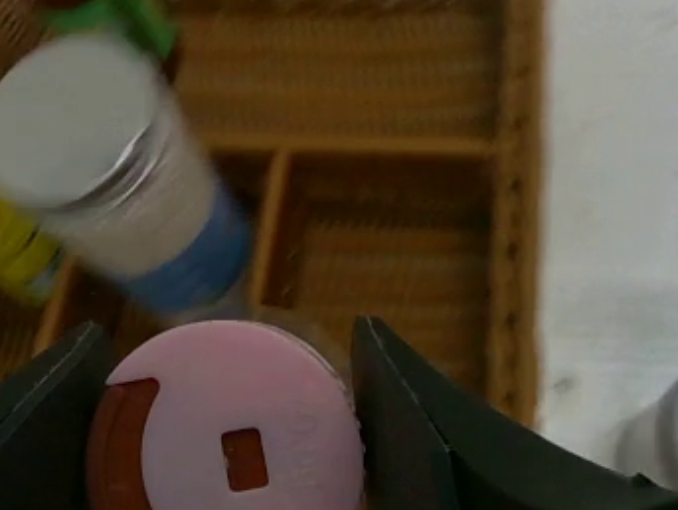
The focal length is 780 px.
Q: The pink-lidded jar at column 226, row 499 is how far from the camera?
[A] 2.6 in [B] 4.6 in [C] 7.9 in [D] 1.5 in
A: B
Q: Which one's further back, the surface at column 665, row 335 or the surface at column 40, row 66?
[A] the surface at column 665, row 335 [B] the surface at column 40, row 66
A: A
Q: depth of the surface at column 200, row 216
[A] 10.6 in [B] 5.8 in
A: A
